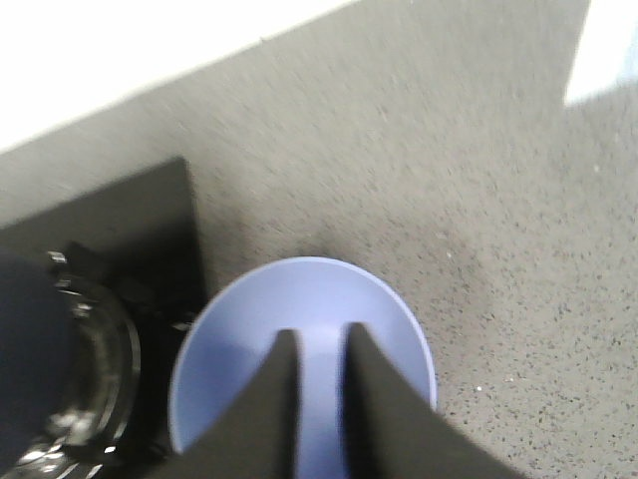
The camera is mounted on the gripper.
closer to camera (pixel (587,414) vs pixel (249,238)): Pixel (587,414).
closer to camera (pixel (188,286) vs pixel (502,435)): Pixel (502,435).
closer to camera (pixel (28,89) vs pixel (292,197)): Pixel (292,197).
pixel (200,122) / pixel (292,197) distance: 136 mm.
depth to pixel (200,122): 474 mm.
